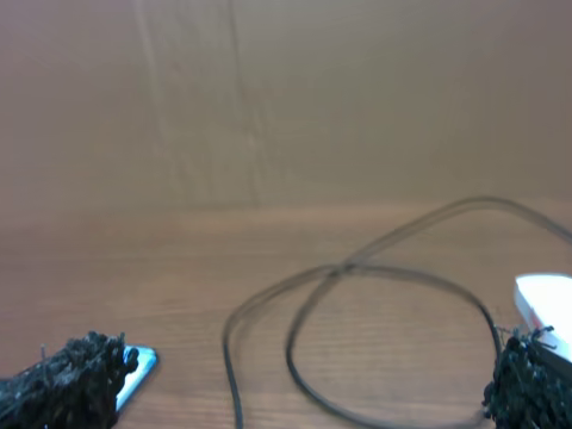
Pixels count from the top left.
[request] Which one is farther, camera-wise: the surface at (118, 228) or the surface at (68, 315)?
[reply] The surface at (118, 228)
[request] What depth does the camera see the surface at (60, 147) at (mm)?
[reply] 697 millimetres
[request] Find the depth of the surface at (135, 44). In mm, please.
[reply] 596 millimetres
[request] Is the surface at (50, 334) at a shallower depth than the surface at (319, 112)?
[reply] Yes
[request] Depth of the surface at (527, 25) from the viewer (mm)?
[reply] 478 millimetres
